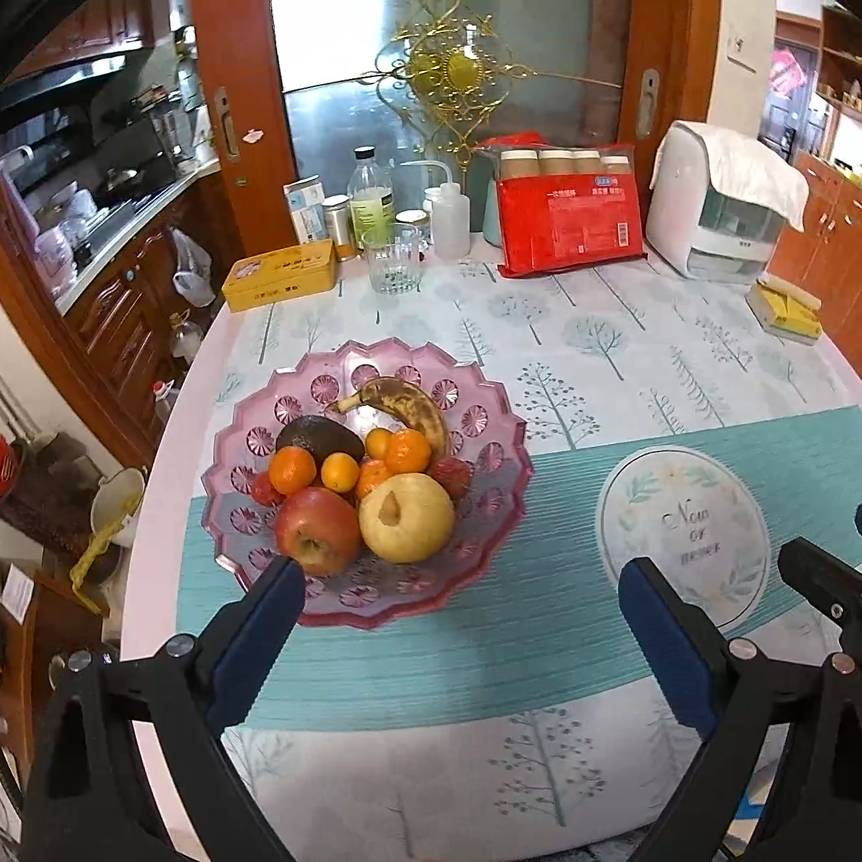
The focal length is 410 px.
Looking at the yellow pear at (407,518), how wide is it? approx. 7.0 centimetres
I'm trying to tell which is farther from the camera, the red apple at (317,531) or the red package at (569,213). the red package
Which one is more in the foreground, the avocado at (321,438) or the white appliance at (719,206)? the avocado
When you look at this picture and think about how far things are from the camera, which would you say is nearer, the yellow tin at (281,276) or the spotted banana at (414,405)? the spotted banana
